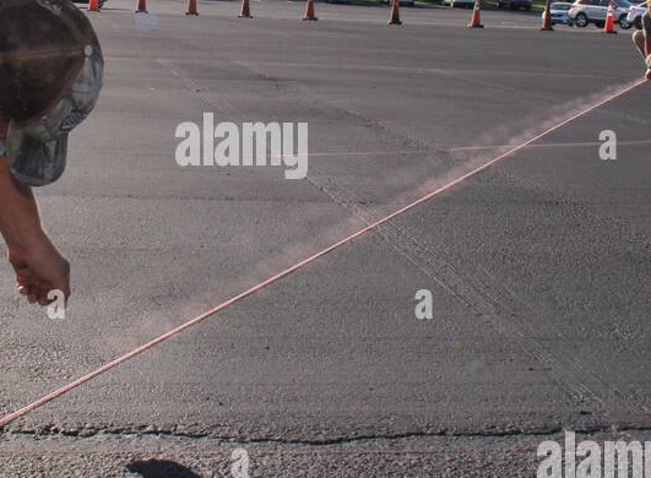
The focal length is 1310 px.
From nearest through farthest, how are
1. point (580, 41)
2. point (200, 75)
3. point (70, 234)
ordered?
point (70, 234), point (200, 75), point (580, 41)

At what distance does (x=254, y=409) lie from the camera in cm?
411

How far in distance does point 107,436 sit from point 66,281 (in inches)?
23.6

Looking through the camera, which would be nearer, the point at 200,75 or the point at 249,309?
the point at 249,309

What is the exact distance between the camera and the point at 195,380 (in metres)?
4.37

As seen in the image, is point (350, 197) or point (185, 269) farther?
point (350, 197)

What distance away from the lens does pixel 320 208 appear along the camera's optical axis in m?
7.57

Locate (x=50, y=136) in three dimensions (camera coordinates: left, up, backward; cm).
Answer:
(65, 24, -306)

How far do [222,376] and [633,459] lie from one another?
1.37 m

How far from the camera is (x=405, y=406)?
422 centimetres

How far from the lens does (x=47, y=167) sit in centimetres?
319

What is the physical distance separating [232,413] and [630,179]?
5703 mm

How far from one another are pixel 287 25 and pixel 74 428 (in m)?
29.1

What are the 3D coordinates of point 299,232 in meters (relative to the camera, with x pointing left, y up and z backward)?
(0.14, 0.04, -6.88)

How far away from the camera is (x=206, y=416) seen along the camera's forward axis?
13.2 feet

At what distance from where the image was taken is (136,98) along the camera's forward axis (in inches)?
507

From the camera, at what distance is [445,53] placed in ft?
75.7

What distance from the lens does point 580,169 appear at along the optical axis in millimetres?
9493

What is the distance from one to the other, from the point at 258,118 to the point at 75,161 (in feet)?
10.3

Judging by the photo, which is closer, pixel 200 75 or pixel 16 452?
pixel 16 452

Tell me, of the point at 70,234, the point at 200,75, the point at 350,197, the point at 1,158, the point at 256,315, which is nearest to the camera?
the point at 1,158

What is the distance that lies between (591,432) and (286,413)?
93 centimetres

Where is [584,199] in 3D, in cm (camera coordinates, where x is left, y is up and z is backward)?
(-160, 25, -826)
